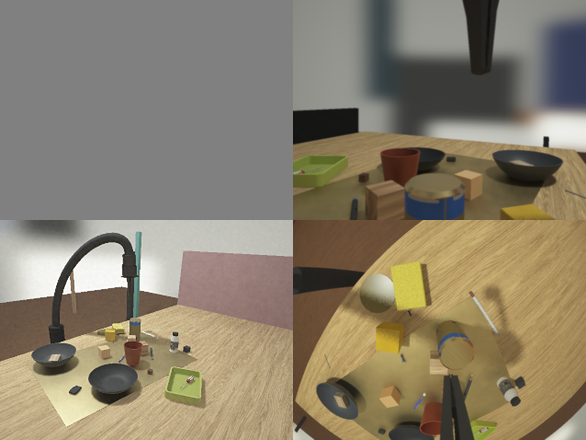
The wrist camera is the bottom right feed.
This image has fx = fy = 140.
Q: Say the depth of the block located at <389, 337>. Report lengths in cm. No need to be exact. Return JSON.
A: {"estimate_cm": 30}
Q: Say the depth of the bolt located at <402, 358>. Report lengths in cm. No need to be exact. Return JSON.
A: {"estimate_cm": 37}
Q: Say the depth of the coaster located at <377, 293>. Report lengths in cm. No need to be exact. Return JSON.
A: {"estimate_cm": 32}
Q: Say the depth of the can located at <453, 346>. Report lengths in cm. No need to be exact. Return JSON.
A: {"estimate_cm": 24}
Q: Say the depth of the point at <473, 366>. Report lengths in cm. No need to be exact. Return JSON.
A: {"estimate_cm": 40}
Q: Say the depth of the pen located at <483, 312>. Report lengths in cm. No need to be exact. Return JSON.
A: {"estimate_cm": 34}
